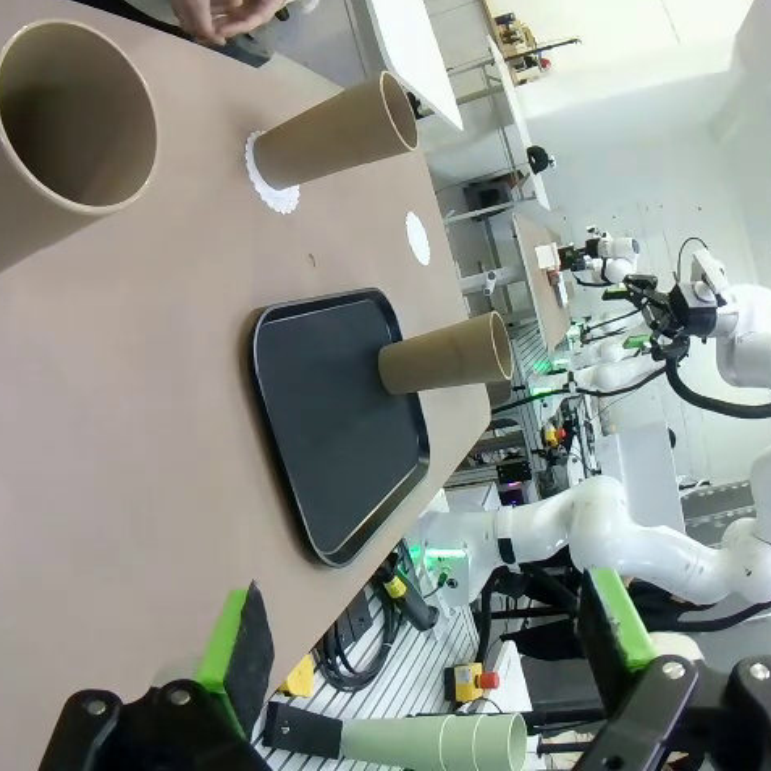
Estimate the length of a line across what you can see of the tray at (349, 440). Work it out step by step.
Physical size ≈ 26.2 cm
Edge pixels: (310, 301), (374, 533)
Apparent size = sqrt((374 - 310)^2 + (533 - 301)^2) = 241 px
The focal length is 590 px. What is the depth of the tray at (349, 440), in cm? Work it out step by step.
Distance from the camera = focal length * physical size / apparent size = 590 * 26.2 / 241 = 64.1 cm
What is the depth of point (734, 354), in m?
0.862
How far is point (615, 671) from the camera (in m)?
0.110
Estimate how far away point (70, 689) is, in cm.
26.6
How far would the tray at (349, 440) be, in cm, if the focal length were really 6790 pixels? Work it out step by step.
Distance from the camera = focal length * physical size / apparent size = 6790 * 26.2 / 241 = 738.2 cm
